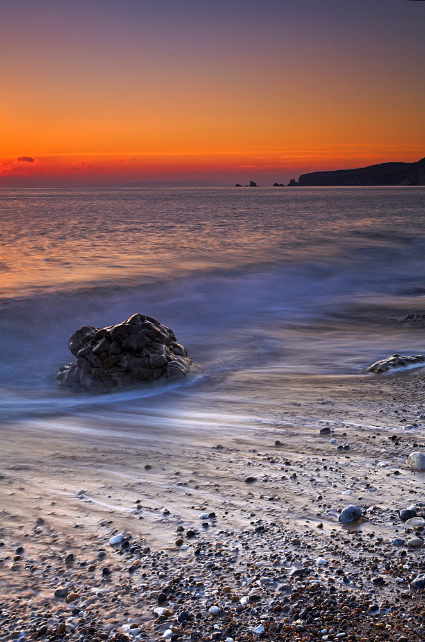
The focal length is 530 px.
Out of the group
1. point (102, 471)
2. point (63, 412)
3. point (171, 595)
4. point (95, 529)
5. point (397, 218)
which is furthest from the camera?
point (397, 218)

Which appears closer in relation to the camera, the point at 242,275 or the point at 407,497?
the point at 407,497

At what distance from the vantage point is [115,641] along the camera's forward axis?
2.16 meters

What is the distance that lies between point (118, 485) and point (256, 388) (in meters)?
2.51

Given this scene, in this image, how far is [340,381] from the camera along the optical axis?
5.79 metres

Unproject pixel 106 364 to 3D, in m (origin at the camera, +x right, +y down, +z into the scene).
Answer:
(-1.28, 0.52, 6.36)

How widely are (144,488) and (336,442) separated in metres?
1.47

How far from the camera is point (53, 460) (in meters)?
4.02

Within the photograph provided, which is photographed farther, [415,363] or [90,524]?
[415,363]

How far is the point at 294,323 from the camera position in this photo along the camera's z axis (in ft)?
33.5

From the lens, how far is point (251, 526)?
2.89 m

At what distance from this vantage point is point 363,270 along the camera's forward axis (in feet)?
56.8

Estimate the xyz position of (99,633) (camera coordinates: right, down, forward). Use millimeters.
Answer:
(-472, 1304, 2197)

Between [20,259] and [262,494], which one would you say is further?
[20,259]

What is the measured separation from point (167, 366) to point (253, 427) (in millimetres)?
2064

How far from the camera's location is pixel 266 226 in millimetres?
30656

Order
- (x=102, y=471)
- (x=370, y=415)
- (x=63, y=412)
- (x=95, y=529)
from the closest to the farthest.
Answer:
(x=95, y=529)
(x=102, y=471)
(x=370, y=415)
(x=63, y=412)

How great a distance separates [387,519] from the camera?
2852 mm

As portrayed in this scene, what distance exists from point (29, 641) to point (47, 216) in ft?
136

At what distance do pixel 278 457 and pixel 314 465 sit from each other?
285mm

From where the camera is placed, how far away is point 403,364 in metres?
5.87

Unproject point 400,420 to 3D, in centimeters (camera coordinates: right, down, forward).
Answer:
(153, 81, 429)

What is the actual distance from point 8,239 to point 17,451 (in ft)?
64.5
